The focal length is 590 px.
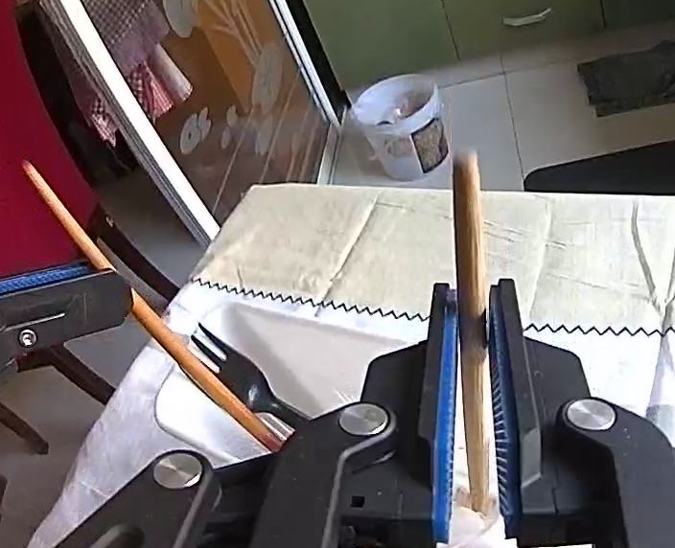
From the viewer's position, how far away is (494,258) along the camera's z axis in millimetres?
414

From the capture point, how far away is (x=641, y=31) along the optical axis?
5.106 ft

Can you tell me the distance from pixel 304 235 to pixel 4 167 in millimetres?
817

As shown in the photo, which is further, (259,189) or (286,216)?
(259,189)

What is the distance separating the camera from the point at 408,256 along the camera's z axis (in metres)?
0.449

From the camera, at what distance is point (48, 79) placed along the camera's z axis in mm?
1334

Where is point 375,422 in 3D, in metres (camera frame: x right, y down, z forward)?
(0.005, 0.023, 0.089)

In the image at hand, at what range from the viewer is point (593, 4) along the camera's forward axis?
149.8 cm

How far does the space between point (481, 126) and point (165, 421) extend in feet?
4.699

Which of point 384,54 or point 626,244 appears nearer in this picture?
point 626,244

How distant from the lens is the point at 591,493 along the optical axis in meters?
0.074

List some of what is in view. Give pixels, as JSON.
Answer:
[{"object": "dark fork", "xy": [223, 358]}]

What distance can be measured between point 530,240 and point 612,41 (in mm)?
1555

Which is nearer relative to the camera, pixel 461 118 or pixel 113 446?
pixel 113 446

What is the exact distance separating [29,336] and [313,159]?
1562mm

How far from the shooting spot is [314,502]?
0.248ft

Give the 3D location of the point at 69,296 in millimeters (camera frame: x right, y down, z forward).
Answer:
(-82, 10, 167)

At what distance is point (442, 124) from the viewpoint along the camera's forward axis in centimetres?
155.9
